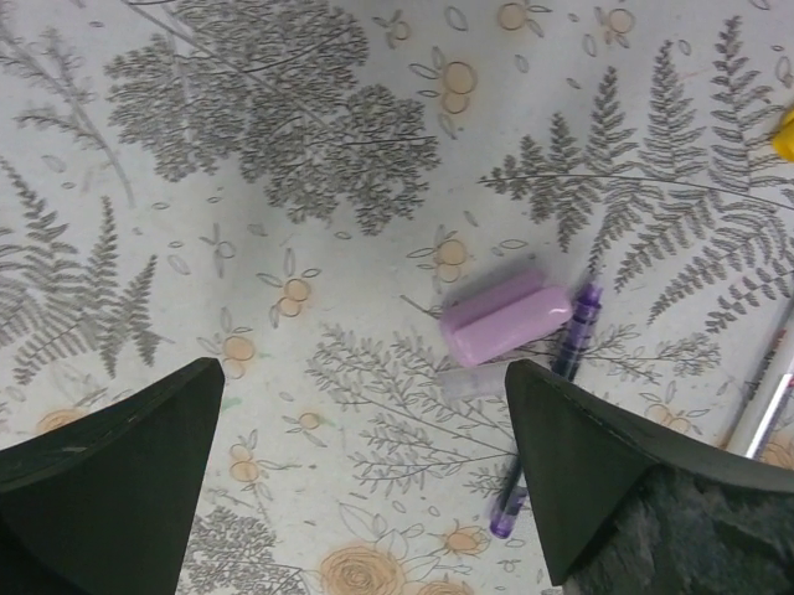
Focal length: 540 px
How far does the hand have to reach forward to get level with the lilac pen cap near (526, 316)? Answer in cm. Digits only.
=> 3.3
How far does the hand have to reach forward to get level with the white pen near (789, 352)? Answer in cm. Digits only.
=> 2.6
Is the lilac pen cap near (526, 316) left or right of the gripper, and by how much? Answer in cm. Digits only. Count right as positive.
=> 5.6
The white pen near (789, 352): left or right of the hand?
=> right
